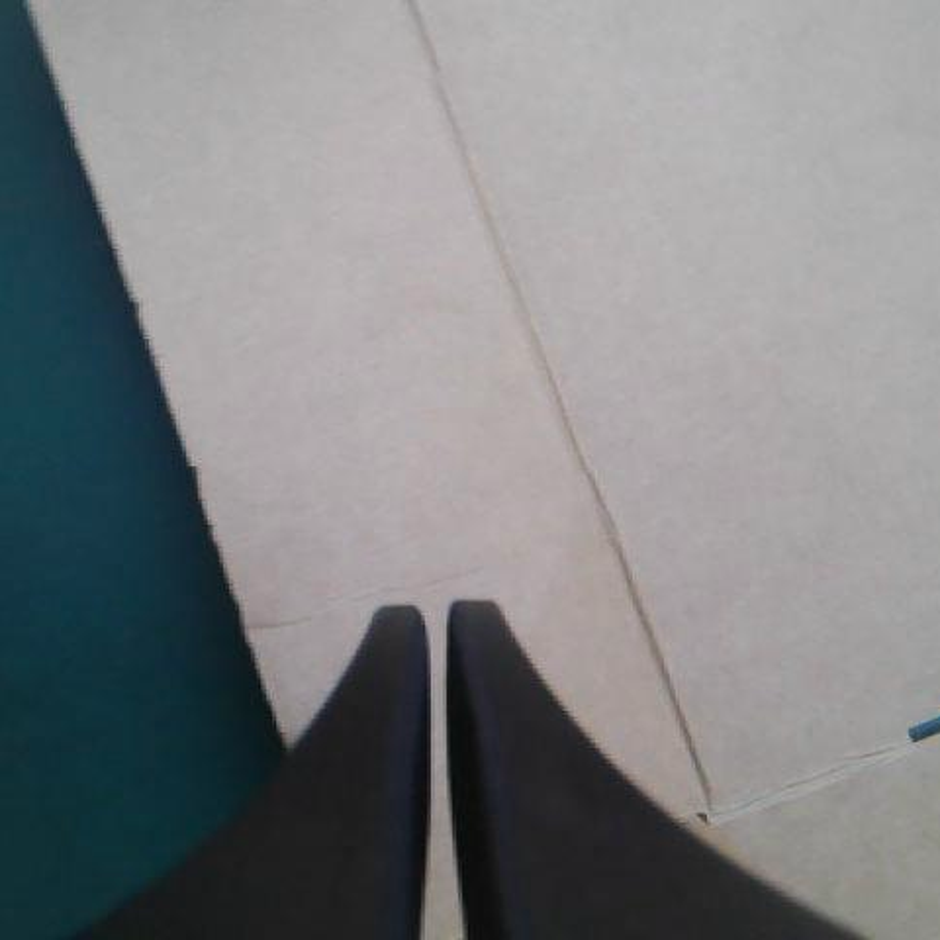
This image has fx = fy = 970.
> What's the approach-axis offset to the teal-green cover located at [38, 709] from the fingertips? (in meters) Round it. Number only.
0.11
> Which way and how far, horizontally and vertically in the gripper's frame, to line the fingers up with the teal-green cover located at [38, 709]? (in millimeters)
left by 101 / down by 87
